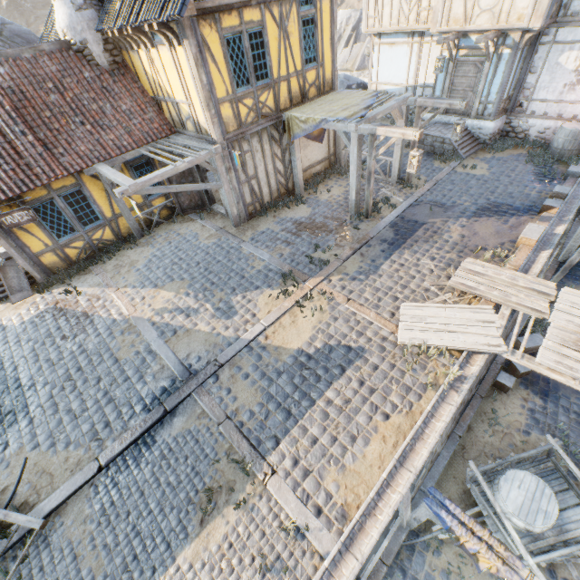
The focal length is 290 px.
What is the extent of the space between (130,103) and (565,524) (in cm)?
1627

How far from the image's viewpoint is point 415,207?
34.1 feet

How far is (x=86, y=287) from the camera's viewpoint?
378 inches

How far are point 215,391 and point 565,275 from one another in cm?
1385

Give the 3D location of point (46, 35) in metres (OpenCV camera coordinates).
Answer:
(-10.93, -11.42, 13.02)

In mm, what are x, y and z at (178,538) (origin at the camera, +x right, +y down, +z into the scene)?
(-1809, 4021, 4688)

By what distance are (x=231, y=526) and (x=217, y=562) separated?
17.7 inches

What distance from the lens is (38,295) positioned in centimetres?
963

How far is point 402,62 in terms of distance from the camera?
602 inches

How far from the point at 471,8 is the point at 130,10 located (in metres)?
11.9

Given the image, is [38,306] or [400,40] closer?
[38,306]

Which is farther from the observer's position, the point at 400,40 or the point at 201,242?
the point at 400,40

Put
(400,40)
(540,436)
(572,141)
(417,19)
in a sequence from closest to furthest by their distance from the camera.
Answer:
1. (540,436)
2. (572,141)
3. (417,19)
4. (400,40)

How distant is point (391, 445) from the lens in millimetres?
5195

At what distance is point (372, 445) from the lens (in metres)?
5.24

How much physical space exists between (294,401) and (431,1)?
17348 millimetres

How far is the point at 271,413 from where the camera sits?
5879mm

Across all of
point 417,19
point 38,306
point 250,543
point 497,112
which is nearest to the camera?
point 250,543

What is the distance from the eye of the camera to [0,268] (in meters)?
9.75

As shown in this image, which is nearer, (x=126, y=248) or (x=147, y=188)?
(x=147, y=188)

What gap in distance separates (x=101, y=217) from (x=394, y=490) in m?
11.7

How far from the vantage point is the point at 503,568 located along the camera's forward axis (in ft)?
13.5

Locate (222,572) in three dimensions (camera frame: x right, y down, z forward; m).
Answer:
(-1.01, 4.22, 4.34)
